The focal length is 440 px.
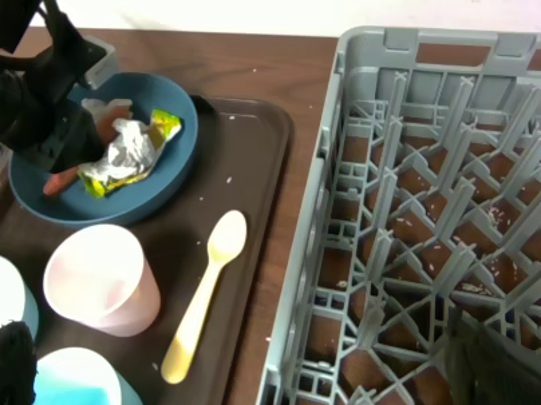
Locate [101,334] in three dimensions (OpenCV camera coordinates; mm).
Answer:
(-149, 116, 370)

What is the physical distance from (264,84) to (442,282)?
30.3 cm

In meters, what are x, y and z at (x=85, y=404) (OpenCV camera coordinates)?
(-0.145, 0.157, 0.326)

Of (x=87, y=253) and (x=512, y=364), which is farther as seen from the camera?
(x=87, y=253)

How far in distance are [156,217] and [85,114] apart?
4.77 inches

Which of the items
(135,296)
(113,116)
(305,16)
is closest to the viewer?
(135,296)

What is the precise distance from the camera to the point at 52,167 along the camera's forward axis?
0.365 metres

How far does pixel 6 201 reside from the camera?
0.456 metres

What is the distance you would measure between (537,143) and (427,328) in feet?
0.568

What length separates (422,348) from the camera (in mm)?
341

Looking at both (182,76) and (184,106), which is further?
(182,76)

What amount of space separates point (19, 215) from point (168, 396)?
259 millimetres

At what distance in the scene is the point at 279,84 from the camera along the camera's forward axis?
52.0 centimetres

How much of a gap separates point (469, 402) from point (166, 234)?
1.171 feet

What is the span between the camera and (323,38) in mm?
561

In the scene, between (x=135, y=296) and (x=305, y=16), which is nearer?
(x=135, y=296)

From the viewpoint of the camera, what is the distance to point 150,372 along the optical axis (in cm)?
35.0

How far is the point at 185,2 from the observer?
22.03 inches

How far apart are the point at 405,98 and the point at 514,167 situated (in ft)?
0.422

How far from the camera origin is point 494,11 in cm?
49.8

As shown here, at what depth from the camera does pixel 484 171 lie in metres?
0.416

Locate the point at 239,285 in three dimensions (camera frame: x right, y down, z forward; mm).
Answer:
(-29, 73, 382)

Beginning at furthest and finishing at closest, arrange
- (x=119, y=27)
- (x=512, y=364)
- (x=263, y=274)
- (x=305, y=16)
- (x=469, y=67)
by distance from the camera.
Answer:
(x=119, y=27) > (x=305, y=16) > (x=469, y=67) > (x=263, y=274) > (x=512, y=364)
